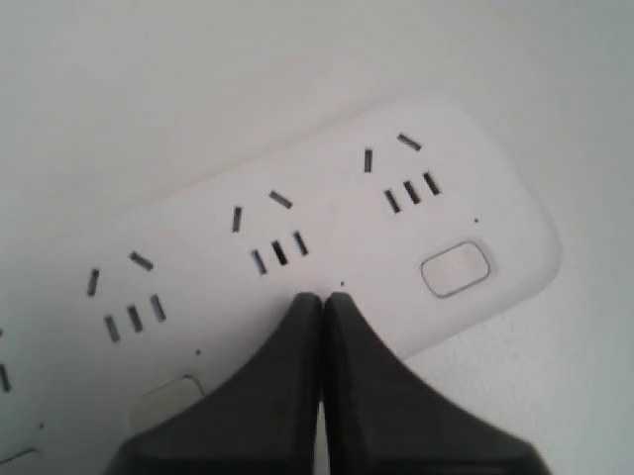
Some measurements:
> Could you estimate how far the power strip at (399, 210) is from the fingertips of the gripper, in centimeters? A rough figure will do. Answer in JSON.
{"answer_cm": 5}
